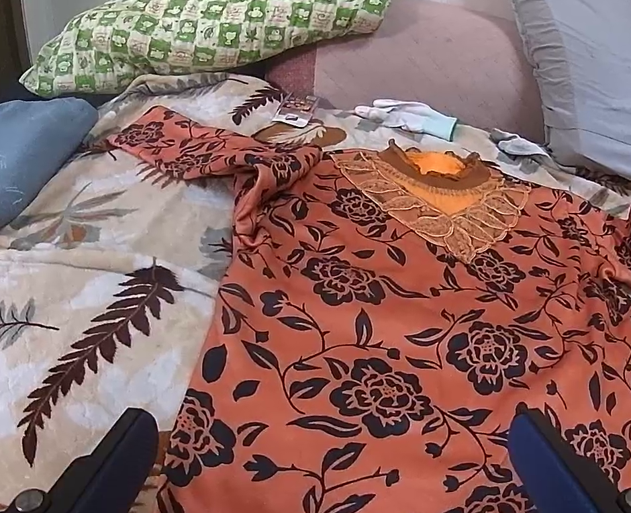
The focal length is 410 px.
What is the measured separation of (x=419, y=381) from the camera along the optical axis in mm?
309

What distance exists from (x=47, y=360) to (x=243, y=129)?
1.476 ft

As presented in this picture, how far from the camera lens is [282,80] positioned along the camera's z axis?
2.359 feet

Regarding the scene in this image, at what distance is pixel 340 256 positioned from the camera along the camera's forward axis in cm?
41.2

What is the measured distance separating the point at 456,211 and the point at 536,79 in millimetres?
398

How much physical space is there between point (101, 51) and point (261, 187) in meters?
0.472

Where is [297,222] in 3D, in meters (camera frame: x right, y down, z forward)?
(-0.020, -0.036, 0.443)

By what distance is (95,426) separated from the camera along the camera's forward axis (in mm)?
258

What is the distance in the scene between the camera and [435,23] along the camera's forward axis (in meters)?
0.667

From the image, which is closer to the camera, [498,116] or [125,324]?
[125,324]

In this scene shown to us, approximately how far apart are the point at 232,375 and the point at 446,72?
0.634 meters

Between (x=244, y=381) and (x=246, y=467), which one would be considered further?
(x=244, y=381)

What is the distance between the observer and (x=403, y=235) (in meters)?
0.449

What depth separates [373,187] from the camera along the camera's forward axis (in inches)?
20.03

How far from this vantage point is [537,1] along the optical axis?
0.570 m

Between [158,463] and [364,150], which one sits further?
[364,150]

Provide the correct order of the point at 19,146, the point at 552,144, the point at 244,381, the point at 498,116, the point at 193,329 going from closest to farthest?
1. the point at 244,381
2. the point at 193,329
3. the point at 19,146
4. the point at 552,144
5. the point at 498,116

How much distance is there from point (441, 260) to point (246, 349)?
0.227 metres

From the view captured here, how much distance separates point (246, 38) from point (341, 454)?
2.039ft

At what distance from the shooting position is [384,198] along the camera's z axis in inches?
19.51

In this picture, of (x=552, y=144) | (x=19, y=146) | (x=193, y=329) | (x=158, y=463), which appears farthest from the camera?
(x=552, y=144)

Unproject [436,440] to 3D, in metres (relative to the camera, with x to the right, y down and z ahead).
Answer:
(0.088, 0.132, 0.269)

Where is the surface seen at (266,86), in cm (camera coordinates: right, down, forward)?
(-9.0, -30.6, 69.7)
